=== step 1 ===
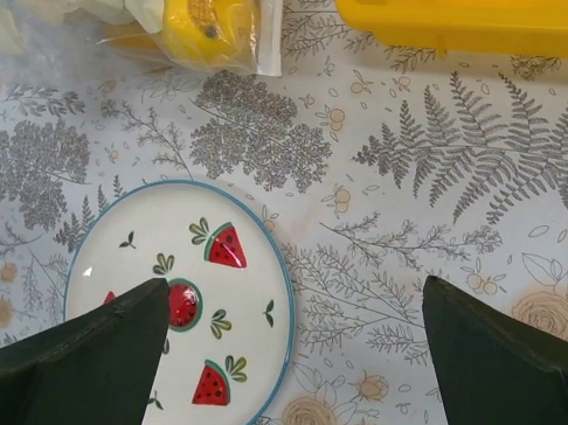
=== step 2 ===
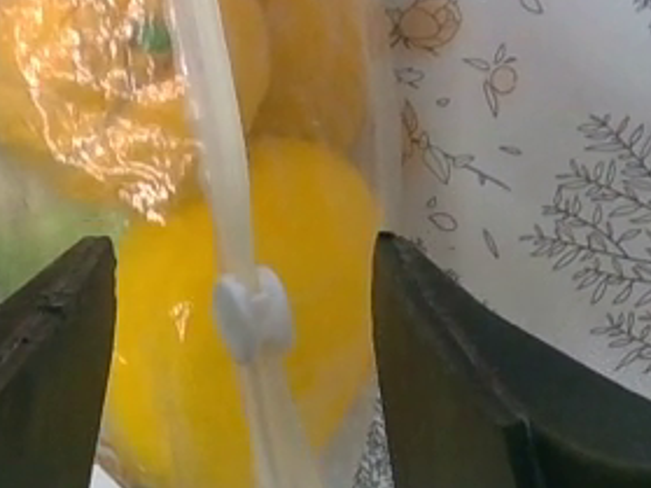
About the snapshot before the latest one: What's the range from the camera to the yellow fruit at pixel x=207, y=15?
0.281 m
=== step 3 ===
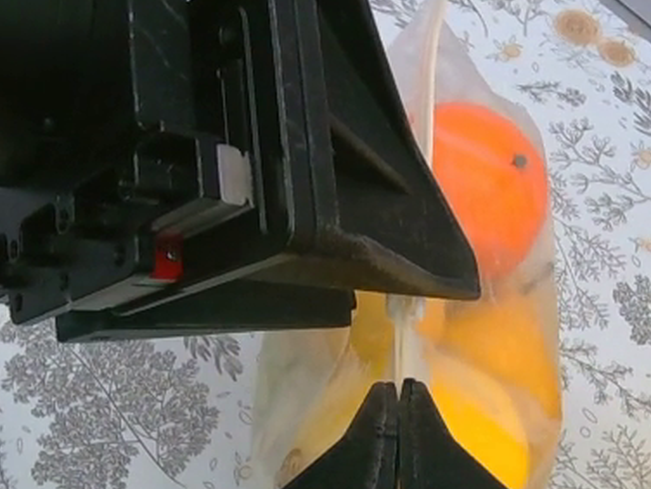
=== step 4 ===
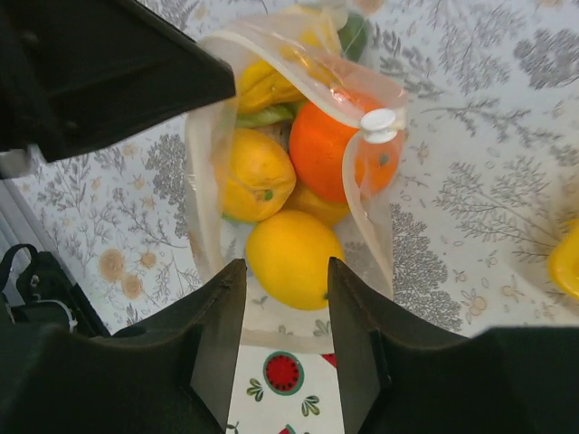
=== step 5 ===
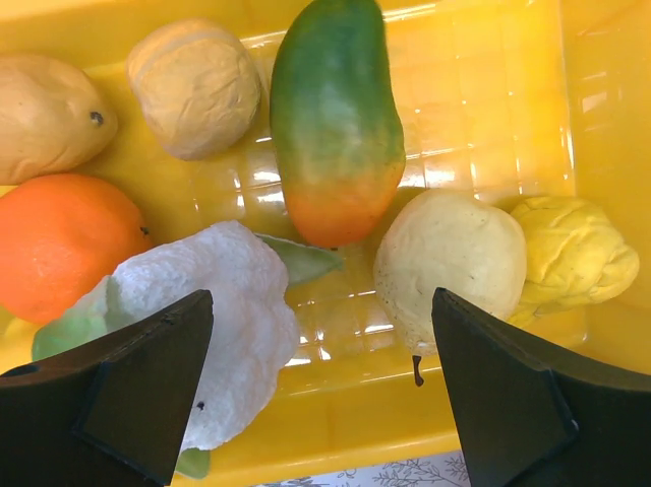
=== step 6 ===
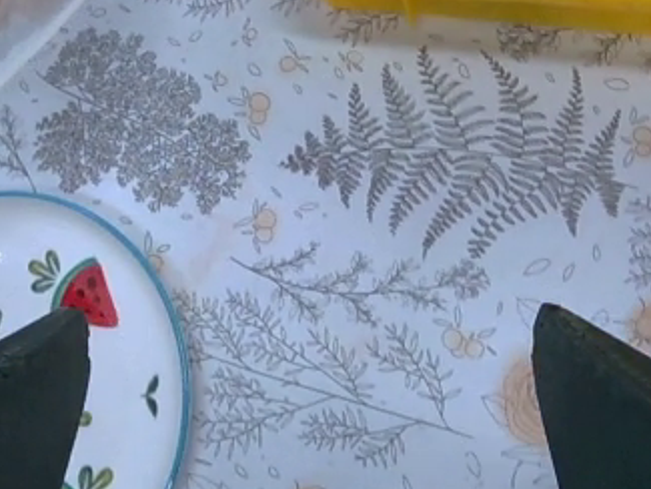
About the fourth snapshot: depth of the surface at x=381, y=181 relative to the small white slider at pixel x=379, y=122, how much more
0.081 m
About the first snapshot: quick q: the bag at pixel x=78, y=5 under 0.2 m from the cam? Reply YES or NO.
NO
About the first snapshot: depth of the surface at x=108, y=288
0.386 m
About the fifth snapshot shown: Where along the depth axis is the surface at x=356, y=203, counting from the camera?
0.180 m
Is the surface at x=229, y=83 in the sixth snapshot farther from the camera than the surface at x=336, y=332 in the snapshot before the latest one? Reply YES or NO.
YES
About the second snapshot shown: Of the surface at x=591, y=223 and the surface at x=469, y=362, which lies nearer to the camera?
The surface at x=469, y=362
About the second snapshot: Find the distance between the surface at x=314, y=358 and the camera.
0.183 m
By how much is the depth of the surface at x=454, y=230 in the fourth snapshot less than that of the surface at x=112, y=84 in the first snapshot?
0.112 m
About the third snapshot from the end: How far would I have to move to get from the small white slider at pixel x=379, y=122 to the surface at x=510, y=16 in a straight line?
0.254 m
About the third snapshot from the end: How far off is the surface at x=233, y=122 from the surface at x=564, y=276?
0.231 m
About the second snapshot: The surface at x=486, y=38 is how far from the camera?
0.265 m
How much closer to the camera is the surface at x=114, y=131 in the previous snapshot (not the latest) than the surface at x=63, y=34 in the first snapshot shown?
0.116 m
